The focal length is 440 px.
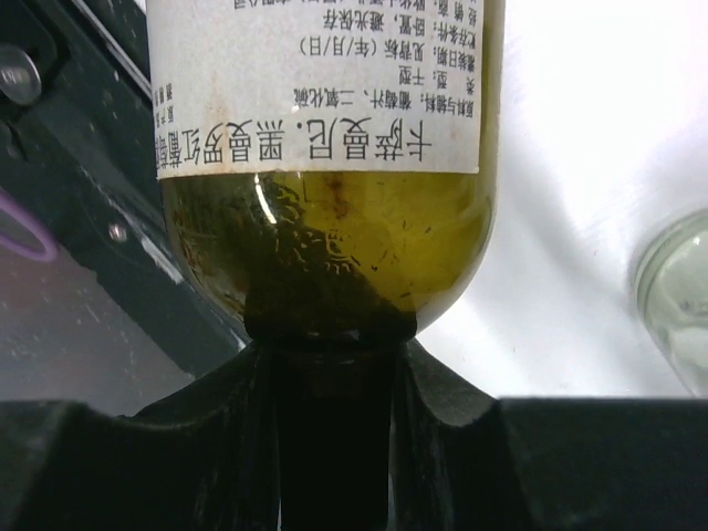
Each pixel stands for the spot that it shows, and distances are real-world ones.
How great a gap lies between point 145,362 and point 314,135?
0.314m

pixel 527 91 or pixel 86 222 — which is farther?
pixel 86 222

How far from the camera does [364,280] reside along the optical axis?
0.282ft

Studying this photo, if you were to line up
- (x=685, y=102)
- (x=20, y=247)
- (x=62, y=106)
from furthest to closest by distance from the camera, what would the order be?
(x=20, y=247) → (x=62, y=106) → (x=685, y=102)

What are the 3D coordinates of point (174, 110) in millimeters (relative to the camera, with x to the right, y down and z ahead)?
(-36, -31, 85)

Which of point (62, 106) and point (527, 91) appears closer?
point (527, 91)

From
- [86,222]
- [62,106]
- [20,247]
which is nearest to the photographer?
[62,106]

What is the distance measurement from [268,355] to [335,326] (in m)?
0.026

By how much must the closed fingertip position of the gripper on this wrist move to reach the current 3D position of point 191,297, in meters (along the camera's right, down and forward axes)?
(-0.107, 0.000, 0.147)

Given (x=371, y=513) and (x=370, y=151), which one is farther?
(x=371, y=513)

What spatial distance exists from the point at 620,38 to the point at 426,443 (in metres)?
0.203

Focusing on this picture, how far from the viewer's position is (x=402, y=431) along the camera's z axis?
0.094 metres

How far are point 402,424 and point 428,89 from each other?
69 mm

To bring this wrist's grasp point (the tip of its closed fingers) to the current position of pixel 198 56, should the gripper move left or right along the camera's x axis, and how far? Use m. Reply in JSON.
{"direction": "left", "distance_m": 0.023}

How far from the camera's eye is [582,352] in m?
0.255

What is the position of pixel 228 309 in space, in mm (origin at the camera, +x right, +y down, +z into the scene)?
(-29, 9, 96)

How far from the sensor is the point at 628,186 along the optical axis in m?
0.211

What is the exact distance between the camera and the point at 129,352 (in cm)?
33.1

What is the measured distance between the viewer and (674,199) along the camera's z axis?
209 millimetres

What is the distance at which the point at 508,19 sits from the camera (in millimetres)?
191

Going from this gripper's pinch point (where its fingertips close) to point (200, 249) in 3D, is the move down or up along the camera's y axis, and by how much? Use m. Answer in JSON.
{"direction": "up", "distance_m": 0.023}

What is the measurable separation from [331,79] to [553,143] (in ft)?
0.555

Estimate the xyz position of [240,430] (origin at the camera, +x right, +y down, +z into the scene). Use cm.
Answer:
(-2.1, 2.9, 7.8)

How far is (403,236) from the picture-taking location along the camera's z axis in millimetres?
86

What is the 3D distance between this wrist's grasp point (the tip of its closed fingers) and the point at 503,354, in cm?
15.7

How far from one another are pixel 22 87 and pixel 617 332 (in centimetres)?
37.1

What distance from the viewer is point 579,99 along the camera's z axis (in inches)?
7.83
